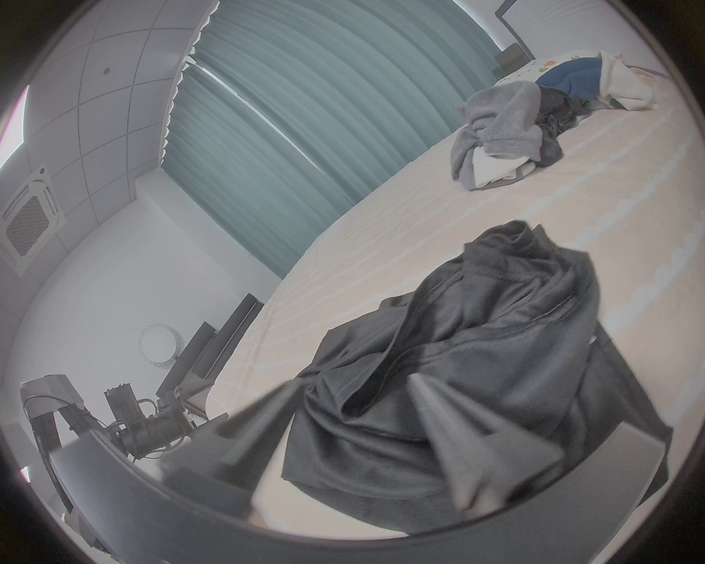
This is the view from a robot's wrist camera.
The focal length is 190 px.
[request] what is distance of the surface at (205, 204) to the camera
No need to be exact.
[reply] Roughly 203 centimetres.
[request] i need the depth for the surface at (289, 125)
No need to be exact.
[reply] Roughly 125 centimetres.
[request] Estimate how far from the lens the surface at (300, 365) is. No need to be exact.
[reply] Roughly 31 centimetres.
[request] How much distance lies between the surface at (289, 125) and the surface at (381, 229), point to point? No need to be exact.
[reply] Roughly 150 centimetres.
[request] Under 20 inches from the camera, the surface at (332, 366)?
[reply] Yes.
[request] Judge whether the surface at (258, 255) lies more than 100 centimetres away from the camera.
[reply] Yes.
